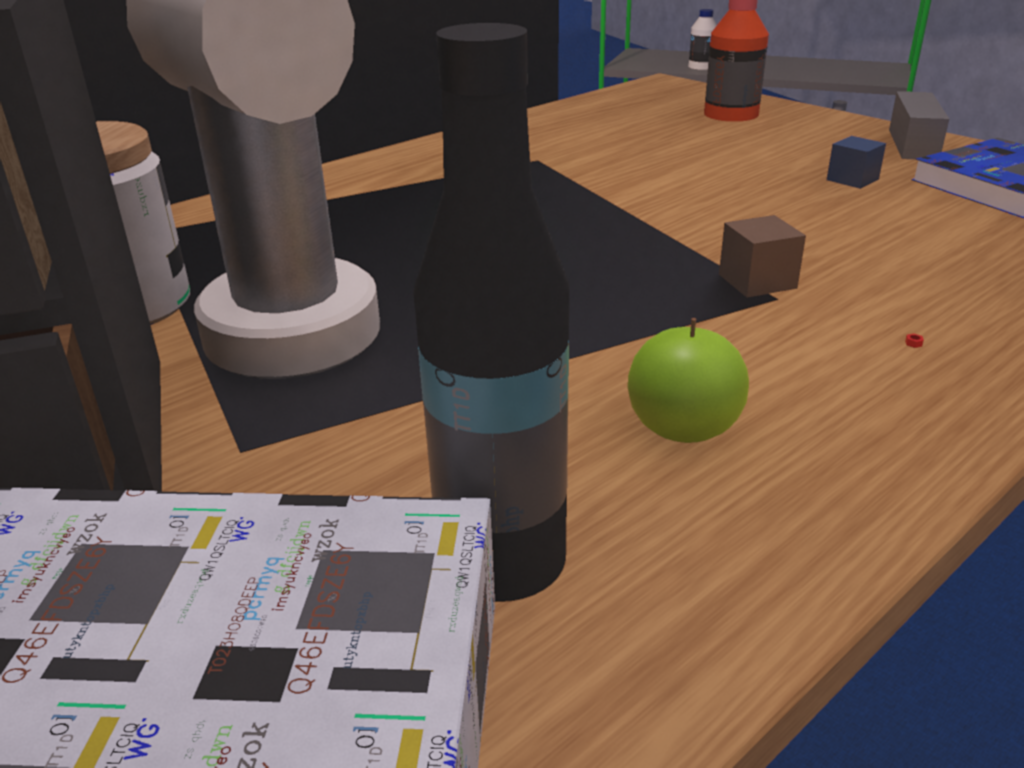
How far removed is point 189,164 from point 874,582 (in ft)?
2.93

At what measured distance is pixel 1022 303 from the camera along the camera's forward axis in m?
0.62

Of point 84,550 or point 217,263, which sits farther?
point 217,263

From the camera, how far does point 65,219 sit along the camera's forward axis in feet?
1.18

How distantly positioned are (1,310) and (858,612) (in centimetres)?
37.6

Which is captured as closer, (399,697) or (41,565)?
(399,697)

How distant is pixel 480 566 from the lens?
32.4cm

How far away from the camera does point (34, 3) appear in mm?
373

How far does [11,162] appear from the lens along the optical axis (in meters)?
0.37

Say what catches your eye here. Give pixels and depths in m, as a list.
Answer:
- bottle [736, 64]: 0.972 m

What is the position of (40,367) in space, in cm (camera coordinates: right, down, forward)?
(-19.8, -0.7, 37.6)

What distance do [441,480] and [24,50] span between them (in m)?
0.23

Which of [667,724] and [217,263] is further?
[217,263]

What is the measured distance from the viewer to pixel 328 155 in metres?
1.15

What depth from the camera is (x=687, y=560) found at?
1.351ft

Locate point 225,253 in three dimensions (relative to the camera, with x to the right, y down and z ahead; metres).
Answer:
(-0.175, -0.080, 0.548)

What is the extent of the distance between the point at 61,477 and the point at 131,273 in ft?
0.52

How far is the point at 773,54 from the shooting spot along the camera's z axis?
4071mm
